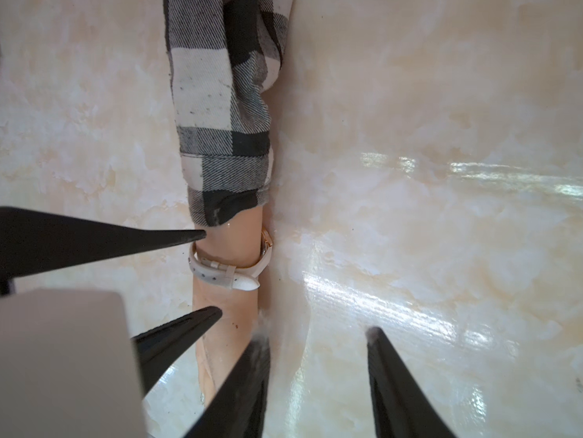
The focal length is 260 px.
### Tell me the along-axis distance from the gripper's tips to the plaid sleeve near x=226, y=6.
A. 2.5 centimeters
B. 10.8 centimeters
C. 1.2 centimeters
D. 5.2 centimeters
B

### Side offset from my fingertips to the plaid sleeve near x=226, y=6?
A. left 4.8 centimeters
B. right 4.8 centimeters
A

